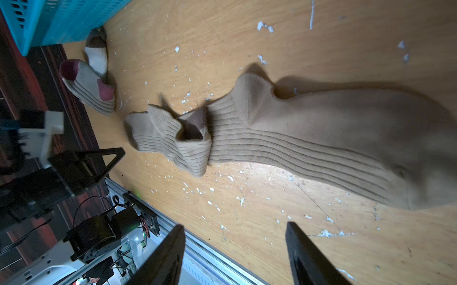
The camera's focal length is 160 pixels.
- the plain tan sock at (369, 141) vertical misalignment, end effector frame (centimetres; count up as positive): 3.6
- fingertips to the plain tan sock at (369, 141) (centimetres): 11.4
